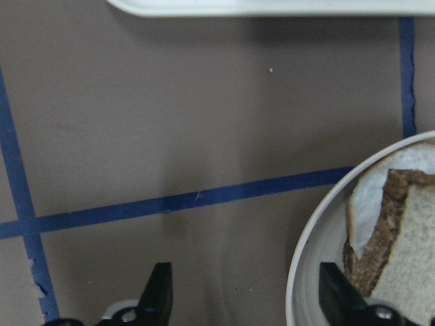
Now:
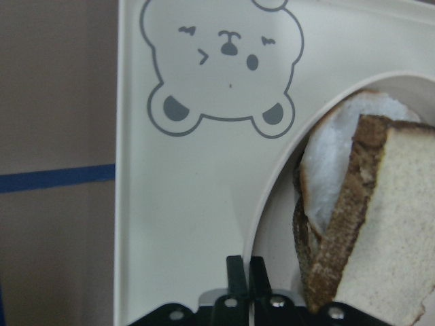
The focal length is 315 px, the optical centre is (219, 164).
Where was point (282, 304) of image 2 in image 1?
on the gripper
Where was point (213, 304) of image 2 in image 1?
on the gripper
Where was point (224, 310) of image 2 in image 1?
on the gripper
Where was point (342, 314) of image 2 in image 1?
on the gripper
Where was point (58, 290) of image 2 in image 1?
out of view
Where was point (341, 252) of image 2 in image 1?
moved
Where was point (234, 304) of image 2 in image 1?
on the gripper
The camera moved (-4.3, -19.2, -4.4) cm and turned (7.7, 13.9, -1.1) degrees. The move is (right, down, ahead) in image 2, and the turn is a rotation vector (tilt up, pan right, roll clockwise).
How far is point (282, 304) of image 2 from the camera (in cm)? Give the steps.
In image 1: it moves with the camera, so can't triangulate
Depth ≈ 11.1 cm
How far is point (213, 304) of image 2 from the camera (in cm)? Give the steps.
In image 1: it moves with the camera, so can't triangulate
Depth ≈ 11.4 cm
